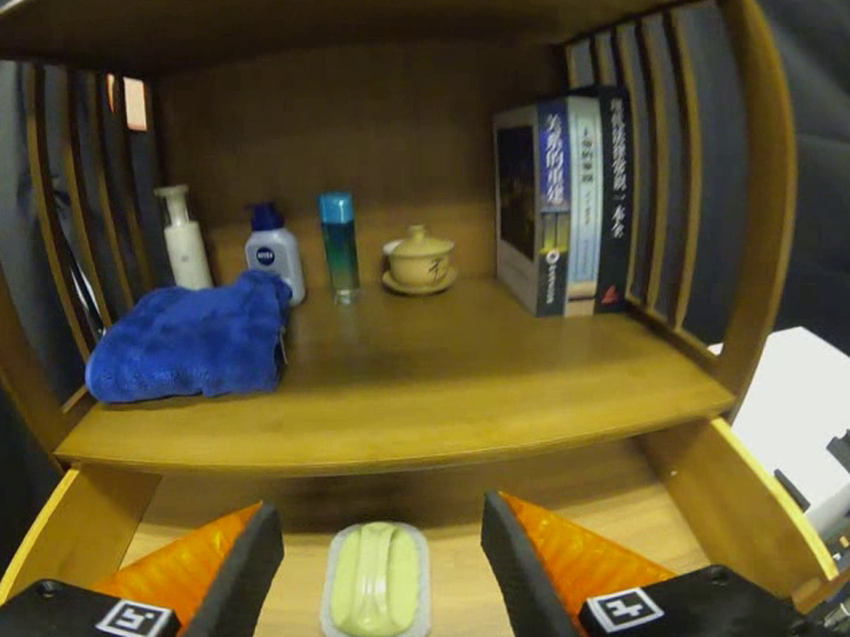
Question: Is the strip of image to the left of the soft blue towel seen at [193, 342] narrower than the strip to its right?
[a] no [b] yes
Answer: [b] yes

Question: A person faces the camera. To push the white pump bottle seen at [183, 238] toward the lidded ceramic cup seen at [420, 262], which way should they slide it, their left or right?
[a] right [b] left
Answer: [b] left

Question: If the white pump bottle seen at [183, 238] and the slim teal bottle seen at [338, 243] were packed into a tray keeping their left-to-right order from the photo, which end would the white pump bottle seen at [183, 238] go in, left or right?
[a] left [b] right
Answer: [a] left

Question: Would shoving the soft blue towel seen at [193, 342] leftward bring it closer to the middle of the picture?
[a] yes [b] no
Answer: [b] no

Question: Which of the image's two halves, left or right, should you print if you want the squat white bottle seen at [273, 257] in the print?
[a] left [b] right
Answer: [a] left

